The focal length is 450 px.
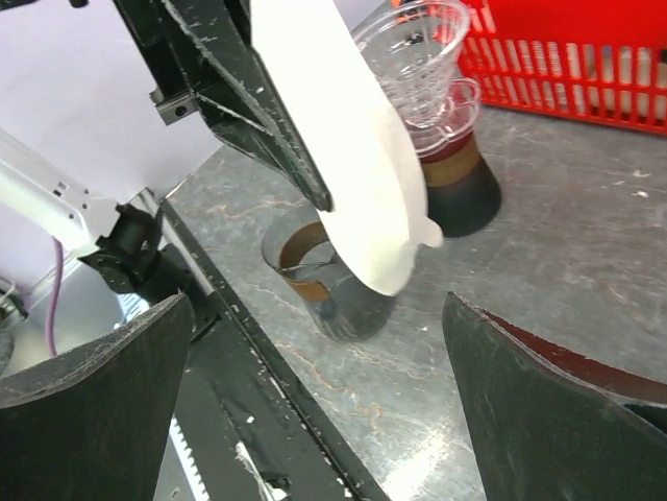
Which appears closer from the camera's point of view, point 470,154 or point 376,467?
point 376,467

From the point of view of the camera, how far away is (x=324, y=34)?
0.459 feet

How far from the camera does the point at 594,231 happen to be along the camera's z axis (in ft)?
1.360

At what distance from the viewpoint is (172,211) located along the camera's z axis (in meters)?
0.751

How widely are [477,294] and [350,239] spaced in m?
0.276

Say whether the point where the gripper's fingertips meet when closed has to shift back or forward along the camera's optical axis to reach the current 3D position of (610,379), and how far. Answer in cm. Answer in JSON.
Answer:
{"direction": "back", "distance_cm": 6.9}

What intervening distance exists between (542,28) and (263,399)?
1.464ft

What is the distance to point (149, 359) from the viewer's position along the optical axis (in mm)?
111

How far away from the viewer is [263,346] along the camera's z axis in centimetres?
50.6

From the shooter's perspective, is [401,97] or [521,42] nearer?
[401,97]

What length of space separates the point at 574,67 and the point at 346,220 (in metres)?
0.376

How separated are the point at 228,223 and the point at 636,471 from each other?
2.091 ft

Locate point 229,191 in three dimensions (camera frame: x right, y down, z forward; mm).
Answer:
(-165, -93, 709)

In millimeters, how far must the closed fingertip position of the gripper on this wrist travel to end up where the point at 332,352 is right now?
323

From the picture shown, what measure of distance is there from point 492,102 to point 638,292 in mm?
285

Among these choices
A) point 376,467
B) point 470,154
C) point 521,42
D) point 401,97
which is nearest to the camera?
point 401,97

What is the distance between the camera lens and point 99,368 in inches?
3.40

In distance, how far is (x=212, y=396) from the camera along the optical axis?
491 millimetres

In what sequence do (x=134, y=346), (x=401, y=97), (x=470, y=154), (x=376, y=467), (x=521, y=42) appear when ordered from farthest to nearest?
(x=521, y=42)
(x=470, y=154)
(x=376, y=467)
(x=401, y=97)
(x=134, y=346)

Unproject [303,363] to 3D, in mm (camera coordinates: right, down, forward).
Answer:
(-31, 118, 468)

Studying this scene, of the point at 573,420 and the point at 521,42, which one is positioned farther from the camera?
the point at 521,42

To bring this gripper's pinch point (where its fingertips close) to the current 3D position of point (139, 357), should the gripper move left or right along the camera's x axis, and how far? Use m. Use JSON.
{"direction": "left", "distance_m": 0.040}

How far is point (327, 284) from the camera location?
1.284ft

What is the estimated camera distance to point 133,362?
0.333ft

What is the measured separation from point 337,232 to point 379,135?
0.063 m

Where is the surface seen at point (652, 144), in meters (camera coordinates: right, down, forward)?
(0.309, -0.102, 0.438)

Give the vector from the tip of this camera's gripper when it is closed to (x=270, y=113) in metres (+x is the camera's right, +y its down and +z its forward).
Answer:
(-0.019, -0.071, 0.024)
